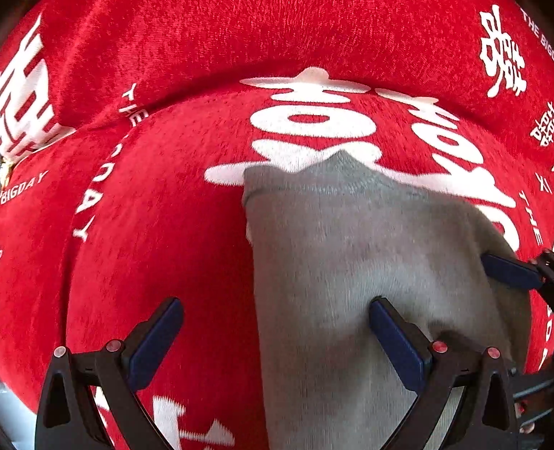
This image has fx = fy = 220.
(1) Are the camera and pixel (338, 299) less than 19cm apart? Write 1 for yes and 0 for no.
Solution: 1
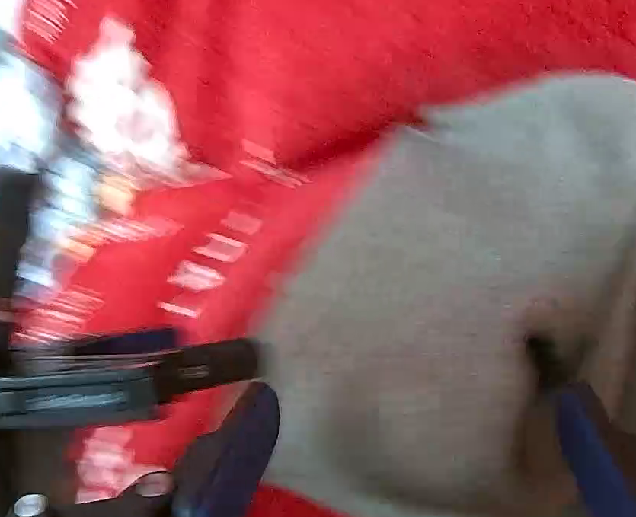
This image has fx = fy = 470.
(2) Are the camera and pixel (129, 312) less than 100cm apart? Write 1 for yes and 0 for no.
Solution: 1
